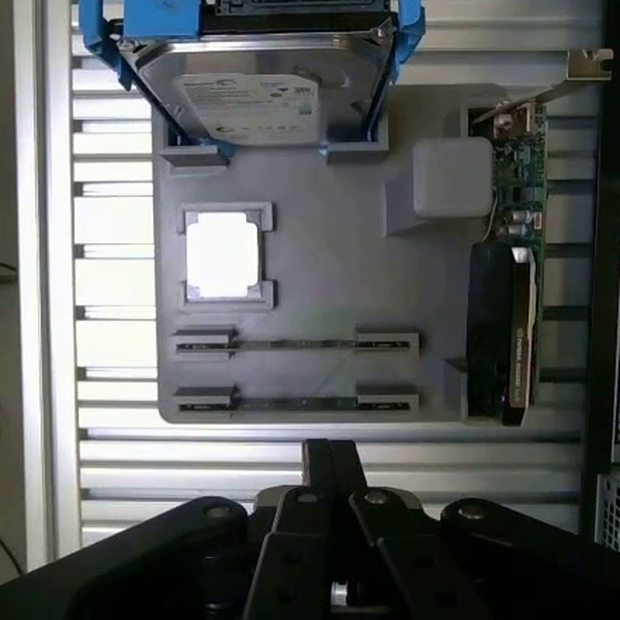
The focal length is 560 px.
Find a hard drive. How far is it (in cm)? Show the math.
Position in the image: (246, 68)
Opposite edges: (111, 67), (405, 61)
Size in pixels = √((405 - 111)² + (67 - 61)²) = 294 px
True size ≈ 11.2 cm
Depth = focal length · true size / size in pixels = 560 · 11.2 / 294 = 21.3 cm
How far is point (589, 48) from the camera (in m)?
0.336
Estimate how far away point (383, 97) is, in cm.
25.0
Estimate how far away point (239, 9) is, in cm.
19.3
